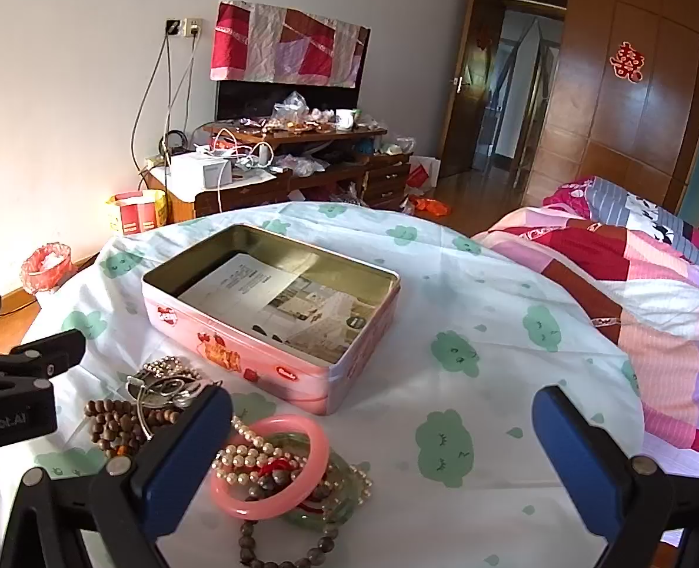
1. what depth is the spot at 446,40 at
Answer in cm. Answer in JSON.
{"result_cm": 245.4}
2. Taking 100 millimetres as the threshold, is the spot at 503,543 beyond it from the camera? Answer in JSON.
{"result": true}
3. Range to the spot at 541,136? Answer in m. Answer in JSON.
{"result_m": 2.570}
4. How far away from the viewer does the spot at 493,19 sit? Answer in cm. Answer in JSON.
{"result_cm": 271.5}
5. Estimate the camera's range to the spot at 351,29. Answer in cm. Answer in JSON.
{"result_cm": 159.2}
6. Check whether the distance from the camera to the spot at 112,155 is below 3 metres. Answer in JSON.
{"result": true}
